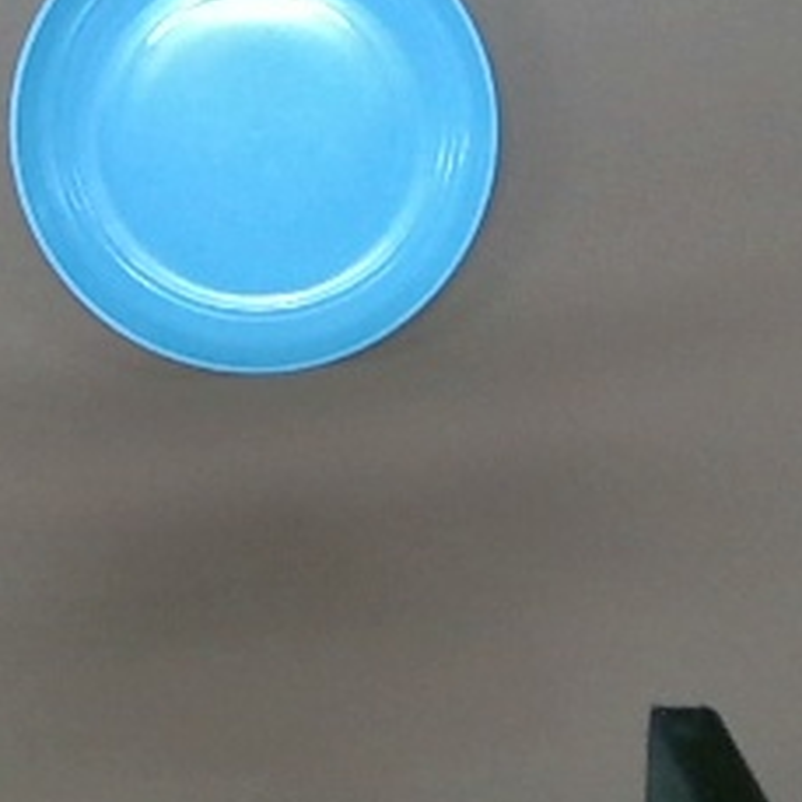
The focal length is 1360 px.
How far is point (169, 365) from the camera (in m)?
0.586
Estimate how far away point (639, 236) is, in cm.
58.3
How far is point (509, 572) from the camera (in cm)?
60.1
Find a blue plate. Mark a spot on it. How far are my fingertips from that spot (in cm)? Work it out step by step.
Where the fingertips would meet: at (251, 738), depth ≈ 16.4 cm
Blue plate: at (250, 124), depth ≈ 57.0 cm
Forward = object depth - fingertip depth = 57.0 - 16.4 = 40.6 cm
Right of the fingertips ≈ -2.6 cm
Down from the fingertips ≈ -10.5 cm
Straight-line distance = √(forward² + right² + down²) = √(40.6² + (-2.6)² + (-10.5)²) = 42.0 cm
